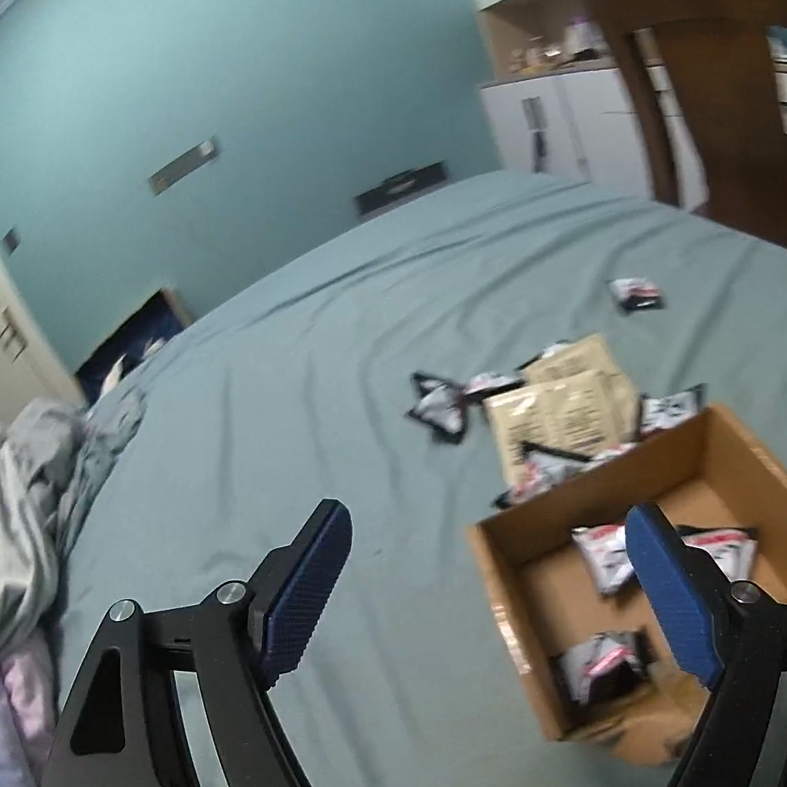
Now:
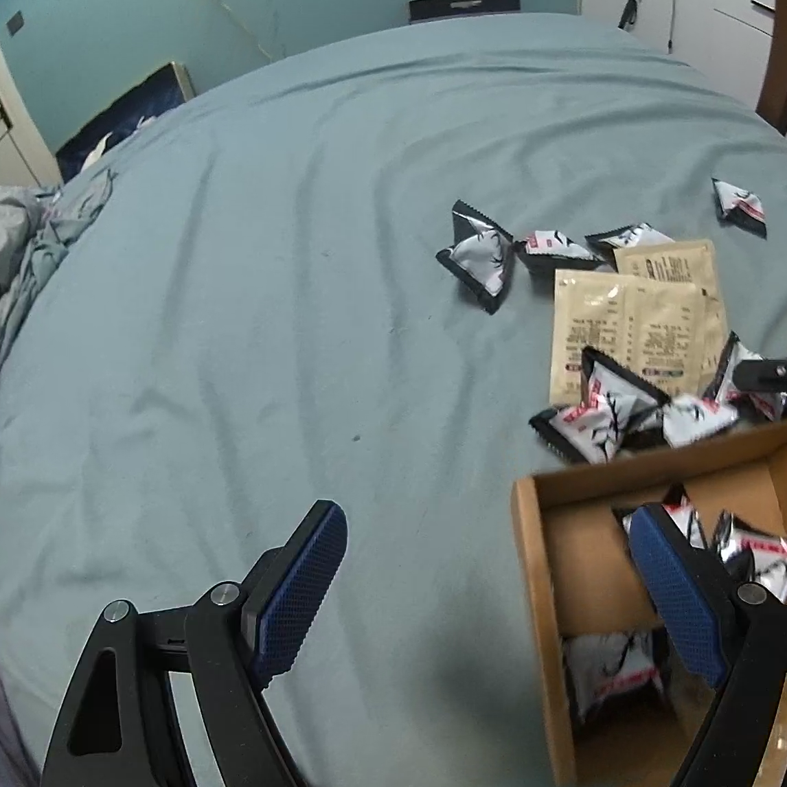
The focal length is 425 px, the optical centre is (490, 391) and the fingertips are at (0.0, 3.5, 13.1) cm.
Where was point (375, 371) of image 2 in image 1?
[385, 507]
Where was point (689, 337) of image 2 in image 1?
[599, 410]
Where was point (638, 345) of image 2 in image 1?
[561, 430]
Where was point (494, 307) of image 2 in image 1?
[458, 440]
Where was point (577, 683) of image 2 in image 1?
[568, 681]
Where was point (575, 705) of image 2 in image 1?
[568, 694]
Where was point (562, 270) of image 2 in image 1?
[491, 397]
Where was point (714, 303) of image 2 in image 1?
[616, 377]
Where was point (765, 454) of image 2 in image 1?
[695, 470]
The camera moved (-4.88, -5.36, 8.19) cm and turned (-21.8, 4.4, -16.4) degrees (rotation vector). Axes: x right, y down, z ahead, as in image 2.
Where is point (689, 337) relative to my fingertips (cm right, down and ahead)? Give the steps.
Match in image 1: (599, 410)
Lens distortion: too large to triangulate
Estimated depth ≈ 23.5 cm
Right of the camera ≈ 12.0 cm
Down from the camera ≈ -3.3 cm
Offset = (right, down, depth) - fingertips = (12.0, -3.3, 23.5) - (0.0, 3.5, 13.1) = (12.0, -6.8, 10.4) cm
Between the fingers? no
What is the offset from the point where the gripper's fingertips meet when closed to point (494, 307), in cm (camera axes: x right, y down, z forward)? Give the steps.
Match in image 1: (458, 440)
Lens distortion: small
Without the rotation = (458, 440) rotated by (21.8, -4.4, 16.4) degrees = (434, 261)
Parallax in x = 434 - 494 = -60 px
Pixels from centre = 434 - 490 = -56 px
Depth = (focal length · move right - pixels from centre · move ahead) / parallax = (425 · (-4.88) - (-56) · 8.19) / (-60) = (-2074 - (-458.64)) / (-60) = -1615.36 / (-60) = 26.9 cm
Right of the camera = (x - centre x) · depth / focal length = (494 - 490) · 26.9 / 425 = 0.3 cm
Down from the camera = (y - centre y) · depth / focal length = (307 - 391) · 26.9 / 425 = -5.3 cm
Offset = (right, down, depth) - fingertips = (0.3, -5.3, 26.9) - (0.0, 3.5, 13.1) = (0.3, -8.8, 13.8) cm
Between the fingers? no
